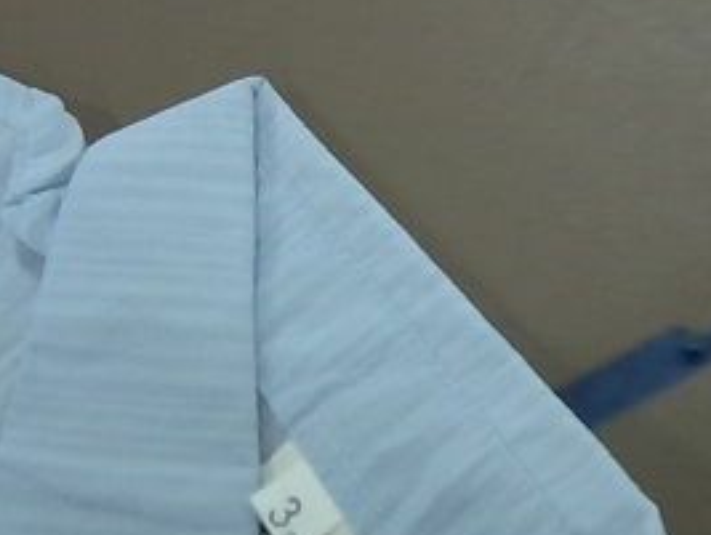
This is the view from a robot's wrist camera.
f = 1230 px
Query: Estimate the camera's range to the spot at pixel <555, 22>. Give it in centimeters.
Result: Roughly 25.3 cm from the viewpoint.
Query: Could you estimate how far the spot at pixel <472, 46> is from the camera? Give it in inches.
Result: It's 10.1 in away.
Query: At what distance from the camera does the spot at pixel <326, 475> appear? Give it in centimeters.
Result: Roughly 22.1 cm.
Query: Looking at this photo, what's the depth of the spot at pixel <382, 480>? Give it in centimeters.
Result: Close to 21.6 cm.
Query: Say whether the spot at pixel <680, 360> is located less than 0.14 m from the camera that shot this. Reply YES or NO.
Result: NO.
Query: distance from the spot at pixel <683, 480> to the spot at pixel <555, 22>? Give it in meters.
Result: They're about 0.104 m apart.
